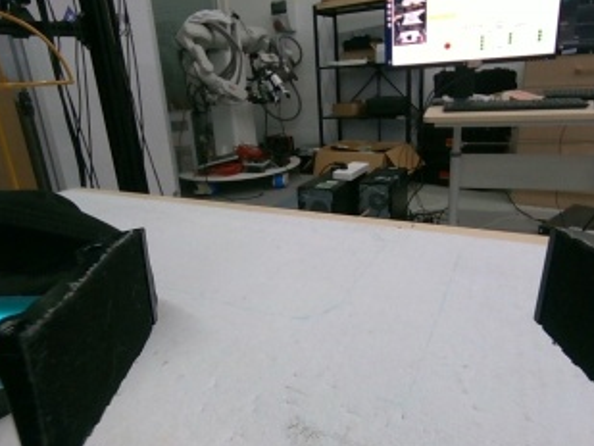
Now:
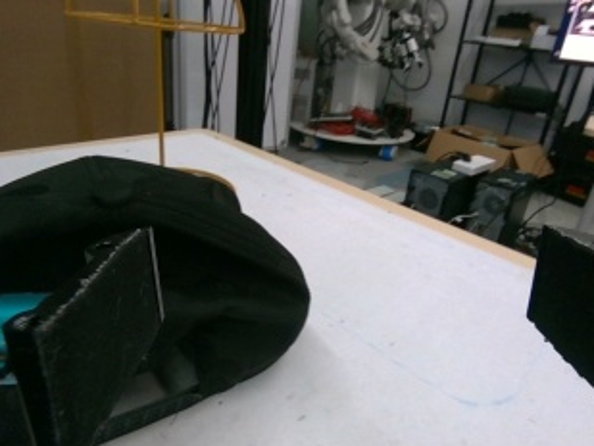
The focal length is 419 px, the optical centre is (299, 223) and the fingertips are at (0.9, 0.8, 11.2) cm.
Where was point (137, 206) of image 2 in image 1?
out of view
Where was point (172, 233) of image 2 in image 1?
[6, 228]
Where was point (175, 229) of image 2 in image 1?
[10, 225]
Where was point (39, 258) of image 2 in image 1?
out of view
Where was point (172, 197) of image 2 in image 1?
[2, 200]
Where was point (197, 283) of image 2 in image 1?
[40, 266]
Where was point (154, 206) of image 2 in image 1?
out of view
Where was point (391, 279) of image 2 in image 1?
[247, 256]
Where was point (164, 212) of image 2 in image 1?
out of view
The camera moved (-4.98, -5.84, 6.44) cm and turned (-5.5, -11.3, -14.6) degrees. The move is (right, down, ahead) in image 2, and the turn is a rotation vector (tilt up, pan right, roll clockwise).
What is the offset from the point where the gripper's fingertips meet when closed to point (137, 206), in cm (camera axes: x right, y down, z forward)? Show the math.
Same point in image 1: out of view, so can't triangulate
Depth by eye ≈ 17.8 cm
Right of the camera = (x - centre x) * depth / focal length = (137 - 299) * 17.8 / 419 = -6.9 cm
Down from the camera = (y - centre y) * depth / focal length = (206 - 223) * 17.8 / 419 = -0.7 cm
Offset = (right, down, depth) - fingertips = (-6.9, -0.7, 17.8) - (0.9, 0.8, 11.2) = (-7.8, -1.5, 6.6) cm
Between the fingers? no
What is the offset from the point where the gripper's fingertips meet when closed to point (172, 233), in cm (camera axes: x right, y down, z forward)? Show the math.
Same point in image 1: (6, 228)
Lens distortion: small
Without the rotation = (6, 228) rotated by (5.5, 11.3, 14.6) degrees = (124, 132)
Disparity in y = 132 - 233 = -101 px
Pixels from centre = 132 - 223 = -91 px
Depth = (focal length * move down - pixels from centre * move ahead) / disparity = (419 * (-5.84) - (-91) * 6.44) / (-101) = (-2446.96 - (-586.04)) / (-101) = -1860.92 / (-101) = 18.4 cm
Right of the camera = (x - centre x) * depth / focal length = (172 - 299) * 18.4 / 419 = -5.6 cm
Down from the camera = (y - centre y) * depth / focal length = (233 - 223) * 18.4 / 419 = 0.4 cm
Offset = (right, down, depth) - fingertips = (-5.6, 0.4, 18.4) - (0.9, 0.8, 11.2) = (-6.5, -0.4, 7.2) cm
Between the fingers? no
